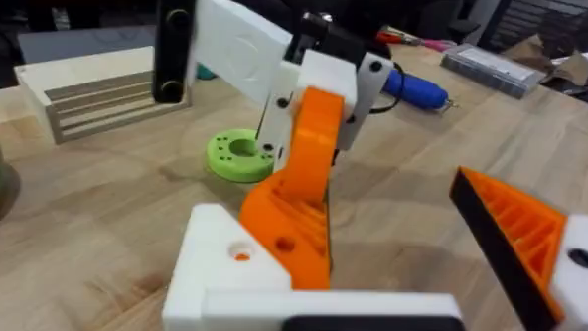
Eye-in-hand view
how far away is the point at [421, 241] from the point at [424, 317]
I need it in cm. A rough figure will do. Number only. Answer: 34
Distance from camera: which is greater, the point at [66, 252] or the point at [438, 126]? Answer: point at [438, 126]
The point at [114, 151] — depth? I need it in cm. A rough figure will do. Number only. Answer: 43
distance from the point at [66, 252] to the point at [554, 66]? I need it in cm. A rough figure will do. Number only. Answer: 175
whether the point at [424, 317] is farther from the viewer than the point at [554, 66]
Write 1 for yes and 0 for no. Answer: 0
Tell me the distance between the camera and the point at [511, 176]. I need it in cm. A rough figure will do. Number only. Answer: 53
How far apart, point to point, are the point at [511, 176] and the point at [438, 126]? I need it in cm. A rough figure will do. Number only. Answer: 14
